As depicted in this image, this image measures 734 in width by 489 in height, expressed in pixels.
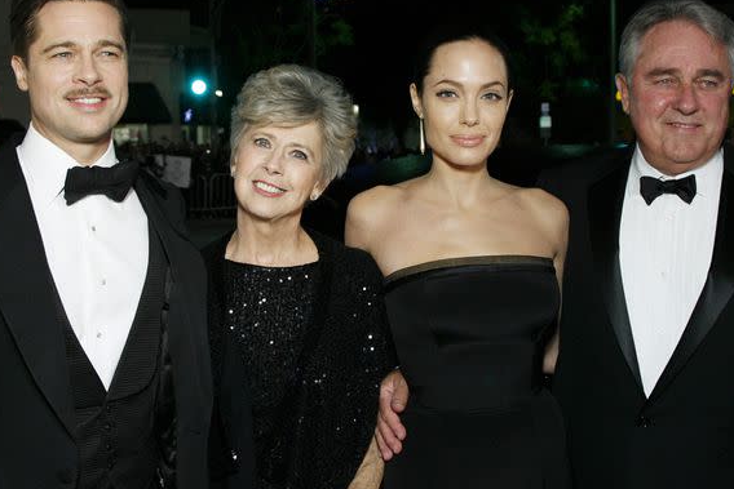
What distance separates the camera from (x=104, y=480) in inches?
103

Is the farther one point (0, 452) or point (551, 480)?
point (551, 480)

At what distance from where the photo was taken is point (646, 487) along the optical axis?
9.83 feet

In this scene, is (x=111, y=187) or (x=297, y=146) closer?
(x=111, y=187)

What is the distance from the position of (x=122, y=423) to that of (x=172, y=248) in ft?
1.84

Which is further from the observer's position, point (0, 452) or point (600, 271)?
point (600, 271)

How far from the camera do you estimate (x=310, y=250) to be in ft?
10.9

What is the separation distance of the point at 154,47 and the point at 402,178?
3504cm

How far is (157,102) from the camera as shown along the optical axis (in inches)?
1562

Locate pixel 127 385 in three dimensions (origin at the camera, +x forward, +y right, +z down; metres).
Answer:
(2.61, -0.71, 0.42)

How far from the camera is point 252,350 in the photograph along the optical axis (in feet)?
10.2

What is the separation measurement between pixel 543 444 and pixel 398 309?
79 centimetres

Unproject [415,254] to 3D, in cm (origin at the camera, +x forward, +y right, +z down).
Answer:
(368, 20, 4)

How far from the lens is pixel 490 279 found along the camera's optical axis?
3.57 metres

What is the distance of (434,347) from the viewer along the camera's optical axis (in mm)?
3558

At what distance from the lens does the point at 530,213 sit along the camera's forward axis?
12.2 feet

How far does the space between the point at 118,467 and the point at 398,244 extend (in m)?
1.56

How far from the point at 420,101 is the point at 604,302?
1.22 meters

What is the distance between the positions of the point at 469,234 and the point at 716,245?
104 centimetres

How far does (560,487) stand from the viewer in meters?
3.42

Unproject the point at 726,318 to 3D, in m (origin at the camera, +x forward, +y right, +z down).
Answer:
(2.90, 1.19, 0.24)
